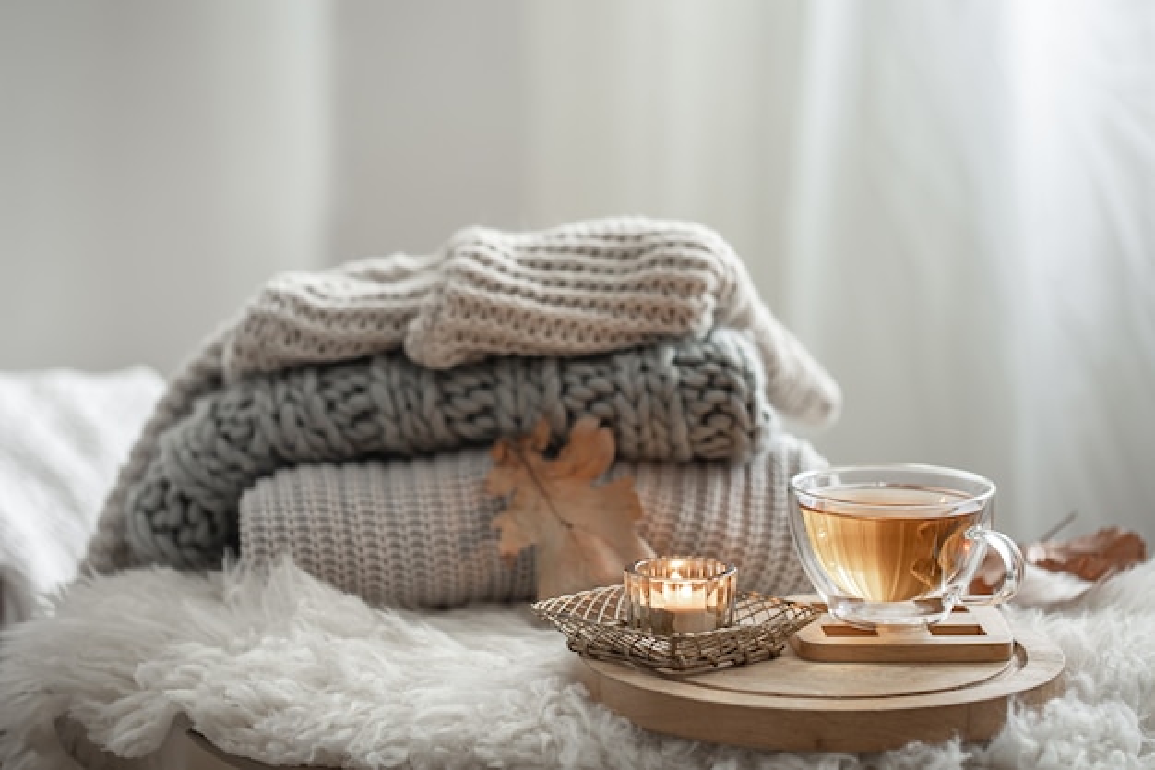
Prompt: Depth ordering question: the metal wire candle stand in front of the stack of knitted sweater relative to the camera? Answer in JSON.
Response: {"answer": true}

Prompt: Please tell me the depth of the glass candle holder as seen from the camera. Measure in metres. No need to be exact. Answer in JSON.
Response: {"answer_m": 1.1}

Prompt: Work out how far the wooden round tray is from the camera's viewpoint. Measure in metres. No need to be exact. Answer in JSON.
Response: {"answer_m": 1.0}

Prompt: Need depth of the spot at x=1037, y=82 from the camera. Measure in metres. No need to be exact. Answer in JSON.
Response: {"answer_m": 1.6}

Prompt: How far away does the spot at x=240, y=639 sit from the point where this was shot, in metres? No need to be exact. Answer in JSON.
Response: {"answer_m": 1.2}

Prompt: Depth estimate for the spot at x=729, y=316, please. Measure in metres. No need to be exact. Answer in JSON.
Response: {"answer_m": 1.3}

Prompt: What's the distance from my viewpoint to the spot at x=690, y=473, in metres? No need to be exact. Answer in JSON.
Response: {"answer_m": 1.3}

